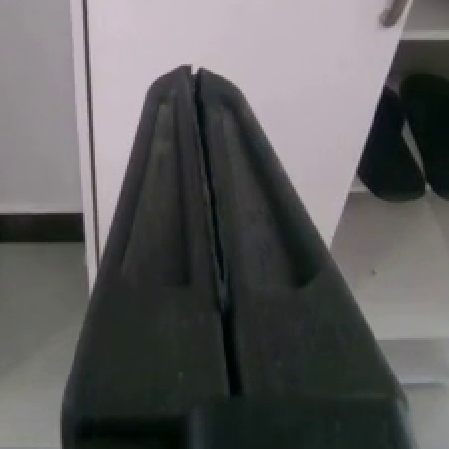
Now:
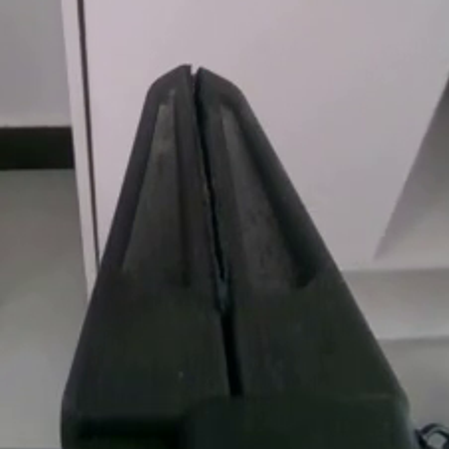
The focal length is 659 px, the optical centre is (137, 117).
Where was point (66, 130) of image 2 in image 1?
[77, 212]
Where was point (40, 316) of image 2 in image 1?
[58, 365]
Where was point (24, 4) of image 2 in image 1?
[48, 129]
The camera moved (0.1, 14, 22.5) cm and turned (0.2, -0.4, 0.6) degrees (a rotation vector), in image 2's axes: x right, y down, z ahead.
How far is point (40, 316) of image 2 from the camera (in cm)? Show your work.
Match in image 1: (58, 365)
Lens distortion: small
Corrected for the turn = (58, 365) rotated by (-0.2, 0.4, -0.6) degrees = (65, 368)
Shift in y = 368 − 316 = 52 px
Pixels from centre = 368 − 117 = 251 px
Depth = (focal length × move down − pixels from centre × move ahead) ÷ shift = (659 × 14 − 251 × 22.5) ÷ 52 = (9226 − 5647.5) ÷ 52 = 3578.5 ÷ 52 = 68.8 cm
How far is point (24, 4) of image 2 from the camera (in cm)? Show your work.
Match in image 1: (48, 129)
Lens distortion: small
Corrected for the turn = (48, 129) rotated by (-0.2, 0.4, -0.6) degrees = (53, 132)
Shift in y = 132 − 4 = 128 px
Pixels from centre = 132 − 117 = 15 px
Depth = (focal length × move down − pixels from centre × move ahead) ÷ shift = (659 × 14 − 15 × 22.5) ÷ 128 = (9226 − 337.5) ÷ 128 = 8888.5 ÷ 128 = 69.4 cm
